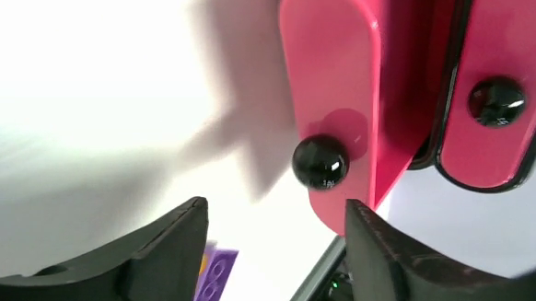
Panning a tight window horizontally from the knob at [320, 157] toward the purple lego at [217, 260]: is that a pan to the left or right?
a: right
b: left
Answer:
b
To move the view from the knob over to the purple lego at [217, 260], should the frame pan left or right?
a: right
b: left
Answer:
b
